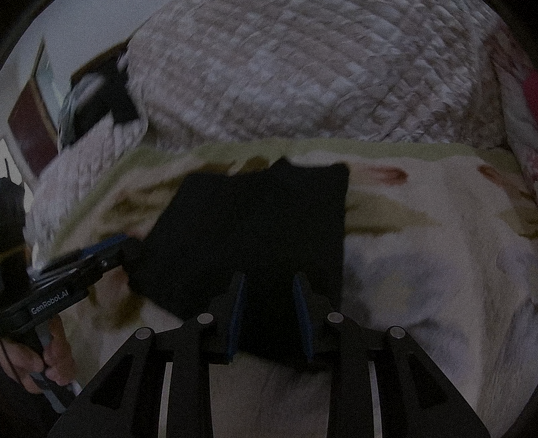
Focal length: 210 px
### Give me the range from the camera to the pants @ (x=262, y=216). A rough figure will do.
About 185 millimetres.

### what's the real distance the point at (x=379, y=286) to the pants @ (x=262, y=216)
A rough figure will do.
About 115 millimetres.

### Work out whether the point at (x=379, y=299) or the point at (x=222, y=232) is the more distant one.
The point at (x=222, y=232).

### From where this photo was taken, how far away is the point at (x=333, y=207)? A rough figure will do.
About 168 millimetres.

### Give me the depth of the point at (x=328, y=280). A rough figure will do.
About 132 millimetres.

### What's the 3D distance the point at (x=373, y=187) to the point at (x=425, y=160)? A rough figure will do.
About 123 millimetres.

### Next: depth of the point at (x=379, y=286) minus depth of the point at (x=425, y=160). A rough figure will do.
About -89 millimetres.

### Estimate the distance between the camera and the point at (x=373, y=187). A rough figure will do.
About 204 millimetres.

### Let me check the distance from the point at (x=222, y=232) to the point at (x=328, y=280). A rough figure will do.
About 102 millimetres.

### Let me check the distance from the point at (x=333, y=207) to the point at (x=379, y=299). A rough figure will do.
About 83 millimetres.

